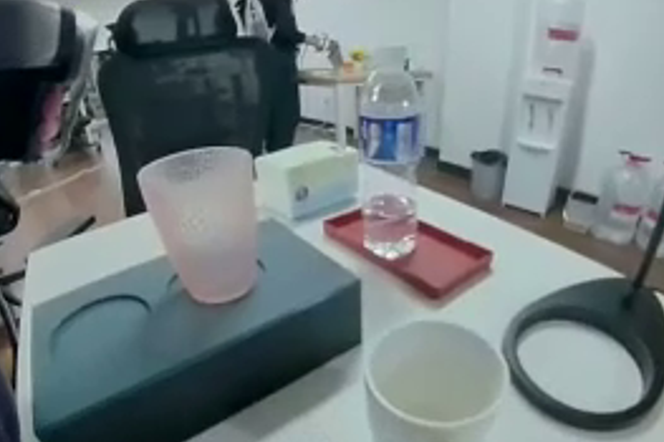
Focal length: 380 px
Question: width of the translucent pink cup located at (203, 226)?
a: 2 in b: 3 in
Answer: b

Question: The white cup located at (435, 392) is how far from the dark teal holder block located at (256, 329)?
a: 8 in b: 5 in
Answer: b

